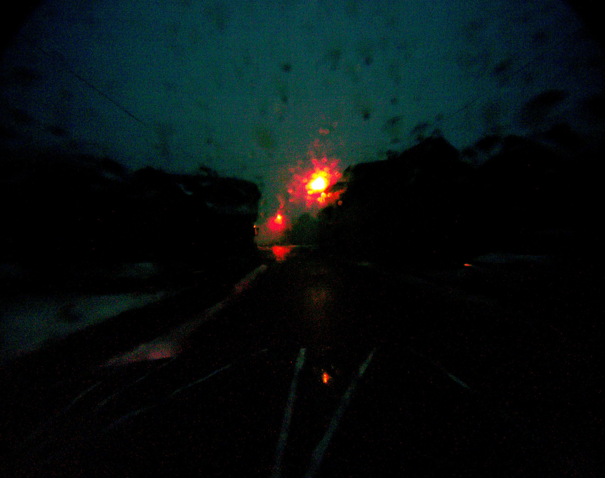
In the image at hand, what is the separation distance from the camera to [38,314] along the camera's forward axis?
4408mm

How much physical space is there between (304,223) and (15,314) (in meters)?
67.4

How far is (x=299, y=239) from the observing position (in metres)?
71.4

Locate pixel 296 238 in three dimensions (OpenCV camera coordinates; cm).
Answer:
(-237, -103, 7102)

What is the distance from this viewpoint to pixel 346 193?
2768 centimetres

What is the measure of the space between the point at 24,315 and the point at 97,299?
45.7 inches

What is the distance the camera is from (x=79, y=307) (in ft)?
15.9

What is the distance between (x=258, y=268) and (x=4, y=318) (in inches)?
370

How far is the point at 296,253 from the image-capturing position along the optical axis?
1059 inches

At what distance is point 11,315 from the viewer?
14.1ft

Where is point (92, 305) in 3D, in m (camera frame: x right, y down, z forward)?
(-4.95, 1.51, 4.98)

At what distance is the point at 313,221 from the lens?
7283 centimetres

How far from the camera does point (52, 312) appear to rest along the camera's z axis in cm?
460

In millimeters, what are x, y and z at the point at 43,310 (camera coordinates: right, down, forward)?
(-5656, 1499, 4621)

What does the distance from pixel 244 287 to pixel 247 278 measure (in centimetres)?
244

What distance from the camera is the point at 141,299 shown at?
5639 mm

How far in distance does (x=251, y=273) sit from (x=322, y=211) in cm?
2298
